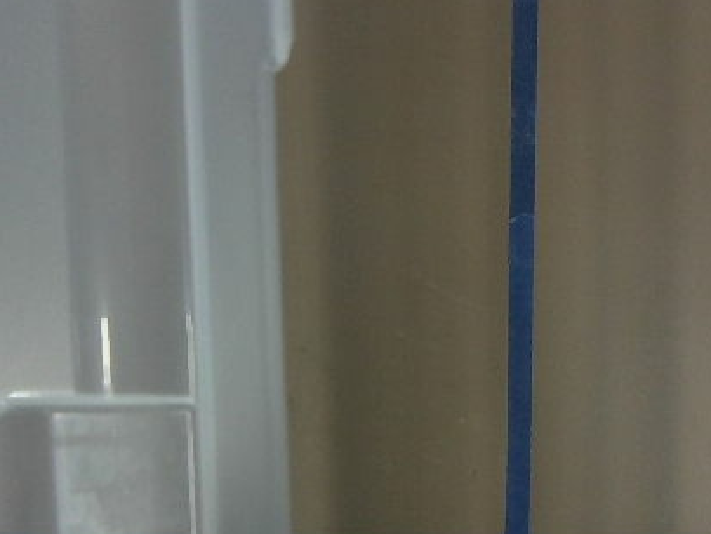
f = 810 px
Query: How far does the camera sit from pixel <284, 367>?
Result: 324 mm
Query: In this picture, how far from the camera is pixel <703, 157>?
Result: 318 mm
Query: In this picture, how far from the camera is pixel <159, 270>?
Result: 323 mm
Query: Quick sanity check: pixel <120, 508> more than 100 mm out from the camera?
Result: yes
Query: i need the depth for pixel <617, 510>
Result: 323 mm
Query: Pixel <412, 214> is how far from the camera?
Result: 321 mm
